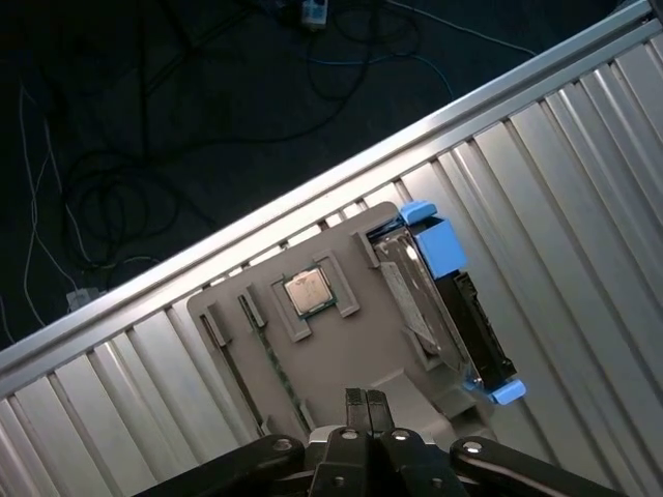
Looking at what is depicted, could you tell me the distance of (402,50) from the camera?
120.2 cm

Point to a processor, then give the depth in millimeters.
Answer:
(303, 293), 352 millimeters

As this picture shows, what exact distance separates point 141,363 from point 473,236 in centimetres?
32.3

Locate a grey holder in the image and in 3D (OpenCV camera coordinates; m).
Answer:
[342, 357], at (0.010, 0.092, 0.362)

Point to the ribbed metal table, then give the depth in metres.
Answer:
(580, 207), 0.381 metres

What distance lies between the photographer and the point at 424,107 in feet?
3.929

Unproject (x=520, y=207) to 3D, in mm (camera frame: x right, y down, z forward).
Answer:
(176, -43, 380)

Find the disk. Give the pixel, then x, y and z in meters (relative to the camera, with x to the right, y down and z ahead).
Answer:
(448,312), at (0.063, 0.032, 0.221)

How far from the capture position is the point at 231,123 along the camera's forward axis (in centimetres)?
117.9

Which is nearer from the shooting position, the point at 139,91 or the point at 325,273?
the point at 325,273

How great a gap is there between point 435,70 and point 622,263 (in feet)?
3.245

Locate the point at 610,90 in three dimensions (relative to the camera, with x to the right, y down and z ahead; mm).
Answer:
(266, -155, 386)

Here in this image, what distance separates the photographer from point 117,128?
1174 millimetres

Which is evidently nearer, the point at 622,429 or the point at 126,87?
the point at 622,429

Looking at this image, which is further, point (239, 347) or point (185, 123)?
point (185, 123)

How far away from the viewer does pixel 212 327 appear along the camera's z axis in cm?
33.8

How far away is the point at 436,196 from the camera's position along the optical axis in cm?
37.8

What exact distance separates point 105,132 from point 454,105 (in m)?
1.125

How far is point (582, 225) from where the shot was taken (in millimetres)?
380

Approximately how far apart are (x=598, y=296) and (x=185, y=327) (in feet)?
1.252

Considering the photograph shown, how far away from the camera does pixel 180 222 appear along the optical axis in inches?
46.02
